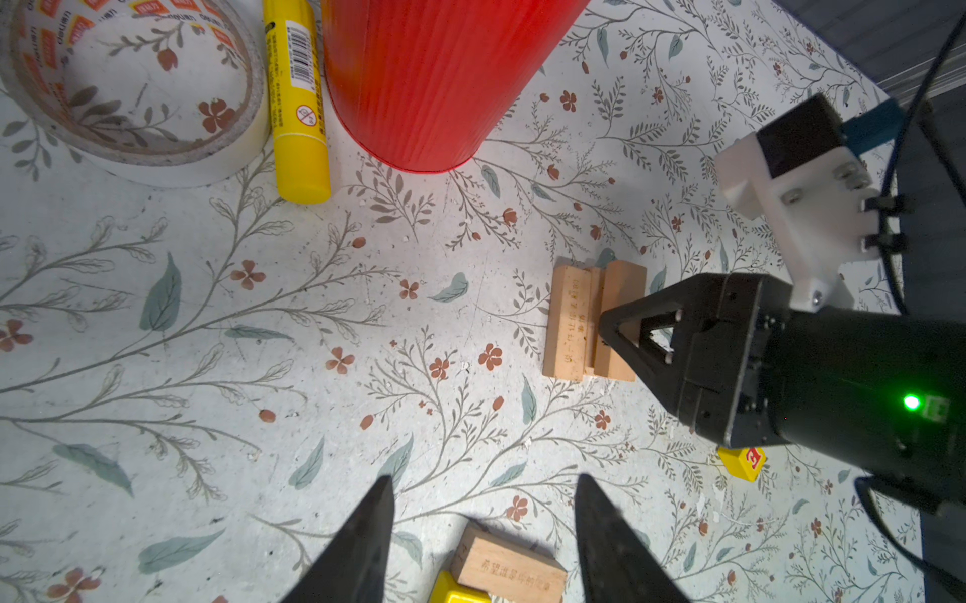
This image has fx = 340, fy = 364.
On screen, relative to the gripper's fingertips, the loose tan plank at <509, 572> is lower.
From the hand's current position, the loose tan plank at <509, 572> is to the right.
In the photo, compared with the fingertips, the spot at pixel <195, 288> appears higher.
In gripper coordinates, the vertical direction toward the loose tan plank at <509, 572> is down.
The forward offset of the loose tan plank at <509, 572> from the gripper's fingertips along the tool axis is 5.5 cm.
